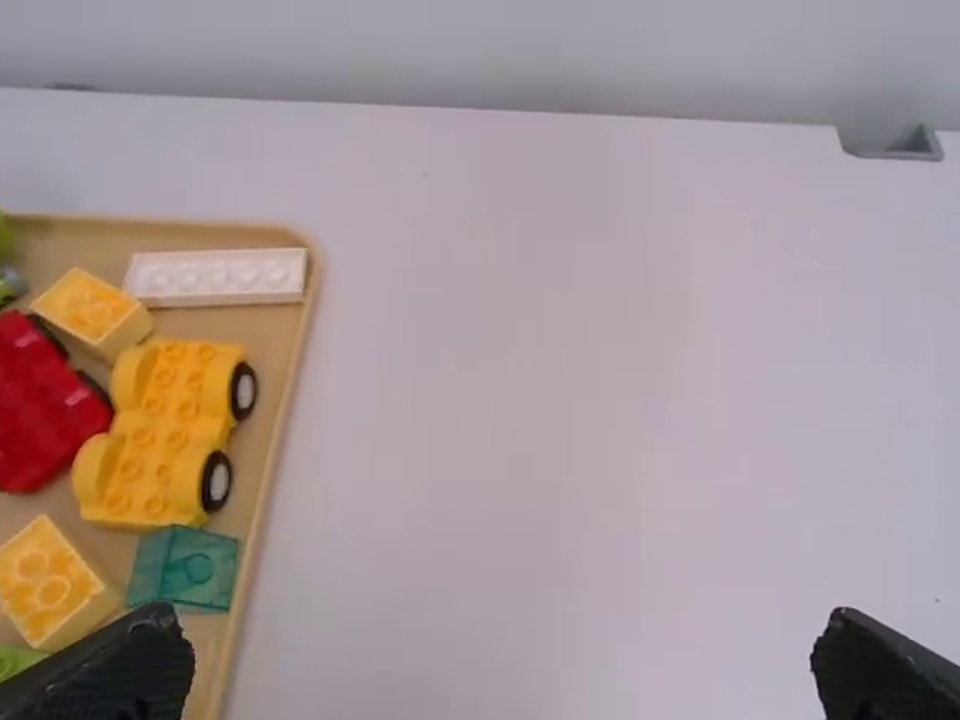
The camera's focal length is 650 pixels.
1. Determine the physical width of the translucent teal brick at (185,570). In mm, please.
Around 42 millimetres across.
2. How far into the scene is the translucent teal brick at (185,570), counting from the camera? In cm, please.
27.3 centimetres, roughly.
